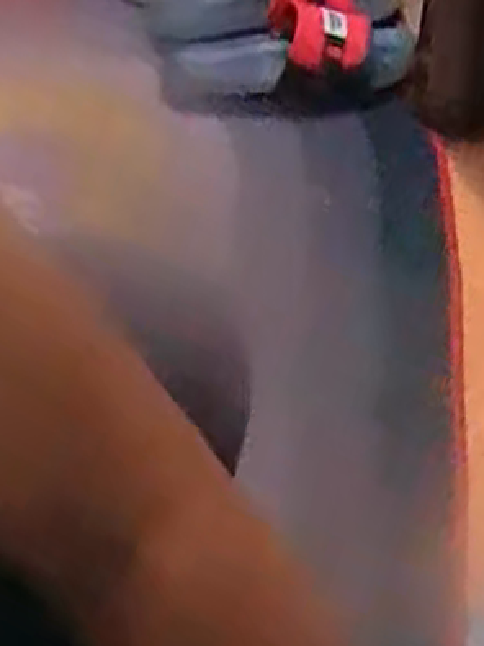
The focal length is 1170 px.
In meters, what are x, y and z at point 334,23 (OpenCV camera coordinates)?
(0.083, -0.267, 1.091)

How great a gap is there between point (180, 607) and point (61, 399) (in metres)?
0.07

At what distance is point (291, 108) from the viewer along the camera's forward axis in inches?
43.86

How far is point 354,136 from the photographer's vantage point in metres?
1.08

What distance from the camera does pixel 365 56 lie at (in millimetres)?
1106

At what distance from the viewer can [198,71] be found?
1156 millimetres

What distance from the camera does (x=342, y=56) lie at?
1.10m

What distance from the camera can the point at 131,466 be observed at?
1.100ft

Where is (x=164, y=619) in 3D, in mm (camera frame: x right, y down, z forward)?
(-24, 90, 349)

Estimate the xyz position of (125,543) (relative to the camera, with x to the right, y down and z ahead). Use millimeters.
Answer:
(-35, 66, 343)

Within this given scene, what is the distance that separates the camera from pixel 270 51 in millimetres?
1124

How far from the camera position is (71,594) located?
14.35 inches

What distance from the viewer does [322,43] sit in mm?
1095
